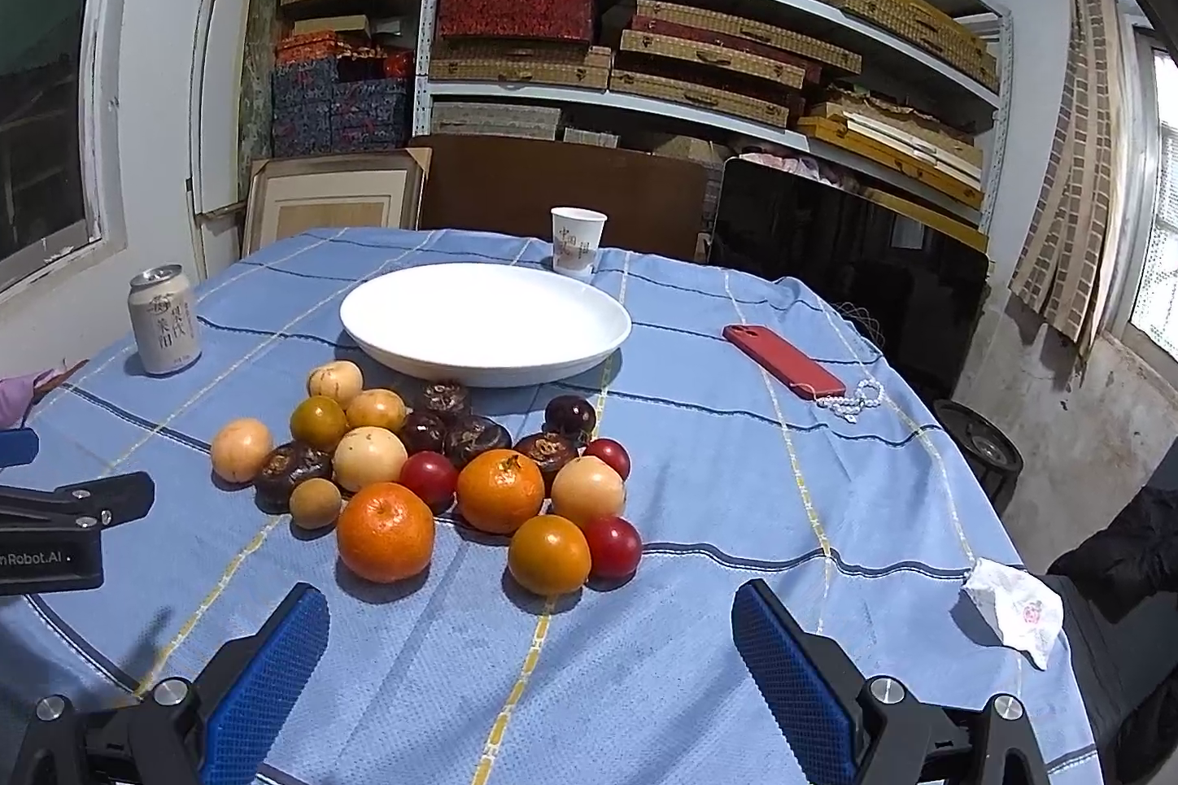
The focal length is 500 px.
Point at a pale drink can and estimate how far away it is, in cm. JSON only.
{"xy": [166, 332], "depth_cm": 34.5}
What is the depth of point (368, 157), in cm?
130.6
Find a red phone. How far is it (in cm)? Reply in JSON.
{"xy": [776, 355], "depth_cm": 48.6}
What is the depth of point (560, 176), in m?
1.307
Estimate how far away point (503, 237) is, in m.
0.763
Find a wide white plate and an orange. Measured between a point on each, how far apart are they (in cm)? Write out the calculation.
Wide white plate: at (478, 324), depth ≈ 46.8 cm
Orange: at (383, 527), depth ≈ 21.1 cm
Offset in the image plane ≈ 15.2 cm
Depth offset = 46.8 - 21.1 = 25.7 cm
Straight-line distance = √(offset in the image plane² + depth offset²) = √(15.2² + 25.7²) = 29.9 cm
